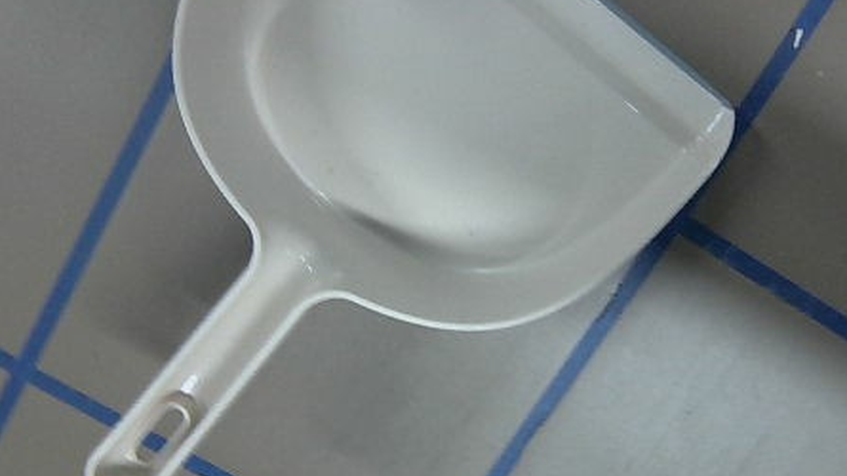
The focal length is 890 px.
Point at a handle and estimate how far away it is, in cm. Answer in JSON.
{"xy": [280, 297], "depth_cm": 38.6}
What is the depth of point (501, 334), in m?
0.443
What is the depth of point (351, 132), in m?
0.413
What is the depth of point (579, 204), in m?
0.421
